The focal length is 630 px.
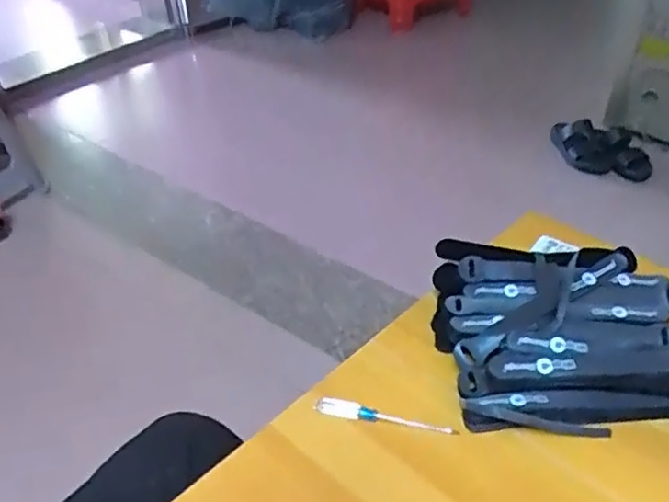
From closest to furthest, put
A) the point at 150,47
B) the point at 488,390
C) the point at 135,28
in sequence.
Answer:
the point at 488,390 → the point at 150,47 → the point at 135,28

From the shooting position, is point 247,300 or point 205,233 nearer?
point 247,300

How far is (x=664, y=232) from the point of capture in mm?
1606

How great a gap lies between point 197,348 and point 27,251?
0.473m

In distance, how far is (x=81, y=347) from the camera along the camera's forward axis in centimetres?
149.8

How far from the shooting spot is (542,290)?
0.578 metres

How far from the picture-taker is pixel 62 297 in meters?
1.542

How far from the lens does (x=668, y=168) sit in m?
1.663

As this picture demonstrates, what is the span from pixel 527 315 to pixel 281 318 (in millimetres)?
818

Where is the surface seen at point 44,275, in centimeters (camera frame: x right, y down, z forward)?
(-69.4, 6.0, 155.3)

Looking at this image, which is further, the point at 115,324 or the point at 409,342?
the point at 115,324

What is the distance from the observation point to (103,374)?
147.7 centimetres

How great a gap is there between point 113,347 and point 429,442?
3.825ft

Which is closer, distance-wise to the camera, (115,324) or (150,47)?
(115,324)

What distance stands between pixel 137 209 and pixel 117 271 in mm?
182

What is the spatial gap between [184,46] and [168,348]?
1.341m

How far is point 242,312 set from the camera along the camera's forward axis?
1.465 meters

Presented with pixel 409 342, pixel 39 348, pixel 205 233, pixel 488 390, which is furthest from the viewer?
pixel 205 233

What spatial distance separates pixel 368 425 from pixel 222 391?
3.286 feet

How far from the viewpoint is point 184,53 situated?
240.3 centimetres

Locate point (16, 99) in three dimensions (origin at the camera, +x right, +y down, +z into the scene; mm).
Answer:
(-1096, -520, 2257)

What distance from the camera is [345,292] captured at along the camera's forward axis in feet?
4.457

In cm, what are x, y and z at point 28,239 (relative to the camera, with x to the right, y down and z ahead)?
(-73.3, -2.6, 155.7)
